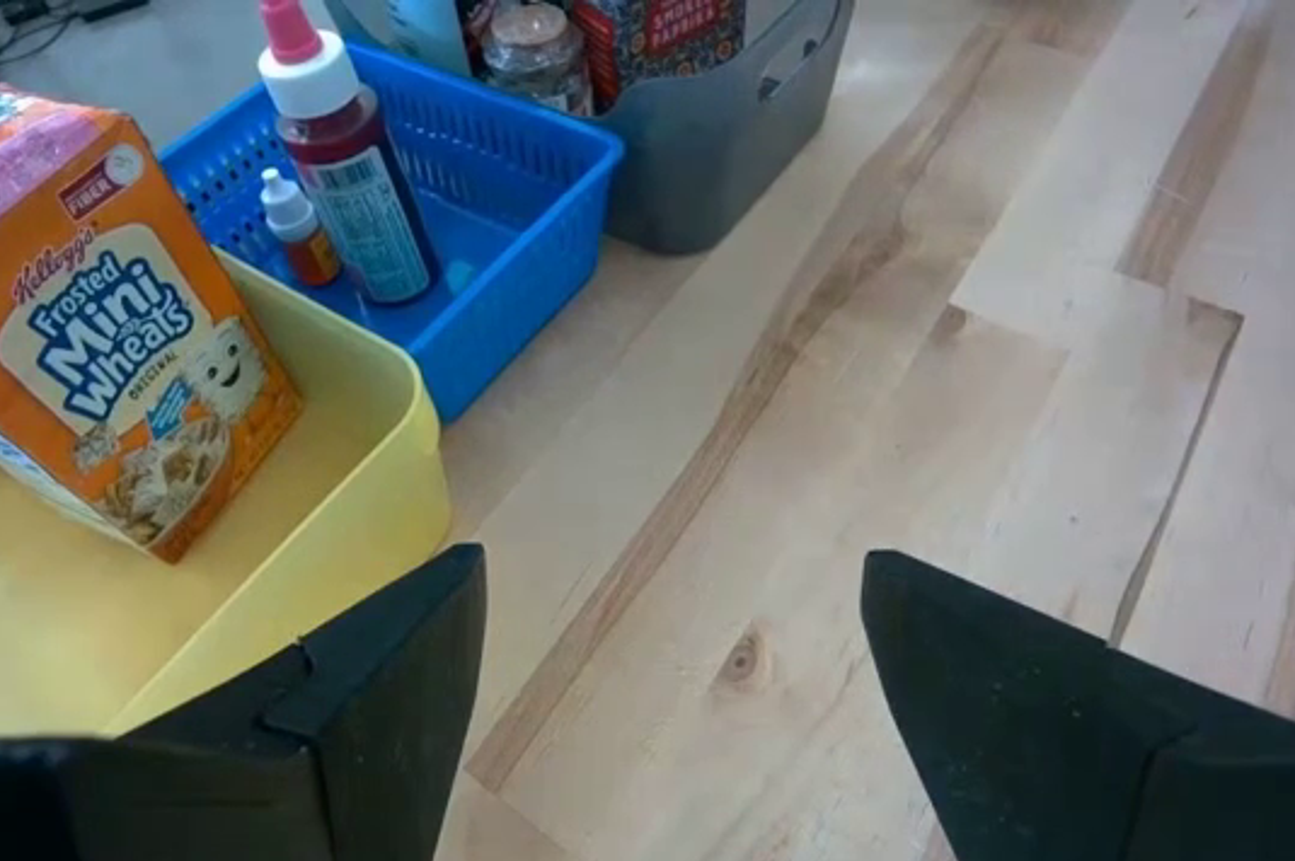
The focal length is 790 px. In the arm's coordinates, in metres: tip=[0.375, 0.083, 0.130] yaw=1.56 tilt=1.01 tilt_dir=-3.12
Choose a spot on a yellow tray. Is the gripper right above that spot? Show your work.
Yellow tray: at (347, 523)
Where the gripper would land: (669, 796)
Gap right in the image ≈ -0.078 m
Gap up in the image ≈ 0.051 m
Image right, in the arm's axes = (cos(yaw), sin(yaw)) = (cos(1.56), sin(1.56)) = (0.011, 1.000)
Image up, in the arm's axes = (-sin(yaw), cos(yaw)) = (-1.000, 0.011)
Move = gap right × image right + gap up × image up = -0.078 × (0.011, 1.000) + 0.051 × (-1.000, 0.011) = (-0.052, -0.077) m
Target = tip + move = (0.375, 0.083) + (-0.052, -0.077) = (0.323, 0.006) m
Length of the move = √((-0.052)² + (-0.077)²) = 0.093 m
Lined up (within 0.02 m)? 0.093 ≥ 0.02, so no
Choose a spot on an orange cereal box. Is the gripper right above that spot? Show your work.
Orange cereal box: at (78, 339)
Where the gripper would land: (669, 796)
Gap right in the image ≈ -0.145 m
Gap up in the image ≈ 0.088 m
Image right, in the arm's axes = (cos(yaw), sin(yaw)) = (cos(1.56), sin(1.56)) = (0.011, 1.000)
Image up, in the arm's axes = (-sin(yaw), cos(yaw)) = (-1.000, 0.011)
Move = gap right × image right + gap up × image up = -0.145 × (0.011, 1.000) + 0.088 × (-1.000, 0.011) = (-0.090, -0.144) m
Target = tip + move = (0.375, 0.083) + (-0.090, -0.144) = (0.285, -0.061) m
Length of the move = √((-0.090)² + (-0.144)²) = 0.170 m
Lined up (within 0.02 m)? 0.170 ≥ 0.02, so no
